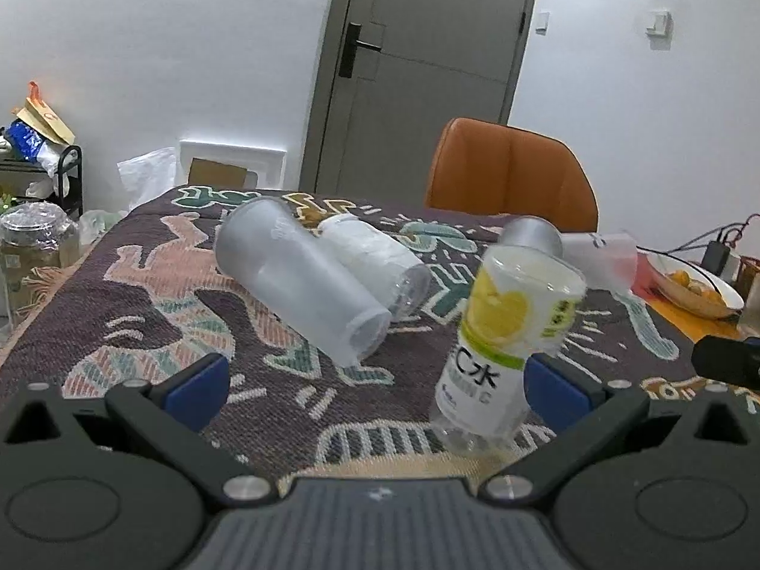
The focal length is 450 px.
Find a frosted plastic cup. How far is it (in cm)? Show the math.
Pixel: (261, 248)
Edges: (229, 214), (369, 354)
Size in pixels = sqrt((369 - 229)^2 + (354 - 214)^2) = 198 px
Physical size ≈ 16.1 cm
Distance = focal length * physical size / size in pixels = 450 * 16.1 / 198 = 36.6 cm
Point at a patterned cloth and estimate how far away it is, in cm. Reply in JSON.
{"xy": [147, 303], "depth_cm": 33.6}
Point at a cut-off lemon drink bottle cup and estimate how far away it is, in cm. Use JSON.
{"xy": [526, 294], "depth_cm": 21.5}
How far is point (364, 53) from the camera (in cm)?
168.6
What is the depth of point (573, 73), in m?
1.463
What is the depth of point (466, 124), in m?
0.966
